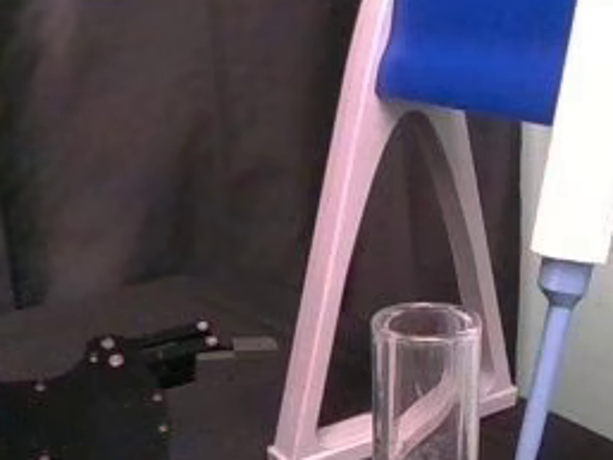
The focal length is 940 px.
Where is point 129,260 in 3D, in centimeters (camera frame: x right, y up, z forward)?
(-14.9, -2.6, 80.4)

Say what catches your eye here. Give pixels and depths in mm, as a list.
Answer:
- test tube [423,401]: 140 mm

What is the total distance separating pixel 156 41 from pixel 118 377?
45.7 cm

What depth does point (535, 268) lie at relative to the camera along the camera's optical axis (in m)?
0.96

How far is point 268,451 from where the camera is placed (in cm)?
54.1

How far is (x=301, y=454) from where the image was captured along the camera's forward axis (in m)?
0.51

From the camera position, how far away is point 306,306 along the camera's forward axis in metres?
0.51

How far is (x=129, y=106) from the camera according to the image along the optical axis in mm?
765

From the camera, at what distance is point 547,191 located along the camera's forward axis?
0.34m

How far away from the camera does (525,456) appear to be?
1.182ft

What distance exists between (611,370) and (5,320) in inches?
22.78

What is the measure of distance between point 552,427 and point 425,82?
0.797ft

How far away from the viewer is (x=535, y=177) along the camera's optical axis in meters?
0.94

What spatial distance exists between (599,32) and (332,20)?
1.699 feet

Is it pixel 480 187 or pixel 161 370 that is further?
pixel 480 187

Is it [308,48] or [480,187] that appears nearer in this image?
[308,48]

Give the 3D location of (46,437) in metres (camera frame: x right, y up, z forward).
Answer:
(-0.090, -0.072, 0.328)

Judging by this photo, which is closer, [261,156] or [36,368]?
[36,368]
